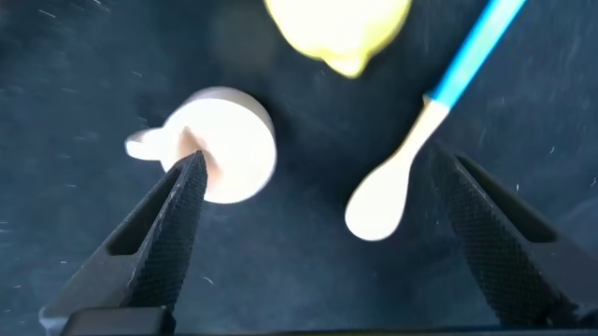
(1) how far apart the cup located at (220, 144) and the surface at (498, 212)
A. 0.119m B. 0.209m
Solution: A. 0.119m
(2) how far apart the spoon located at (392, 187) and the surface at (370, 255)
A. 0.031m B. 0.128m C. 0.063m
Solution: C. 0.063m
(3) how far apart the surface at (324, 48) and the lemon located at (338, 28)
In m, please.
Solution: 0.010m
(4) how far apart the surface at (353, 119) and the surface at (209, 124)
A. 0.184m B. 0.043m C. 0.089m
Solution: C. 0.089m
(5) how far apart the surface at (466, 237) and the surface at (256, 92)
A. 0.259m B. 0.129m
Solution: B. 0.129m
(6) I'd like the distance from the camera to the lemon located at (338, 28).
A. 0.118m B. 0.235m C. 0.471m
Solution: A. 0.118m
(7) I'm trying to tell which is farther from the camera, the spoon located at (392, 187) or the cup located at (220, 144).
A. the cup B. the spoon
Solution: B. the spoon
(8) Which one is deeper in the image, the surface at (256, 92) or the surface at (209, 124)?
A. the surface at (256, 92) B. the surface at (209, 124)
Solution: A. the surface at (256, 92)
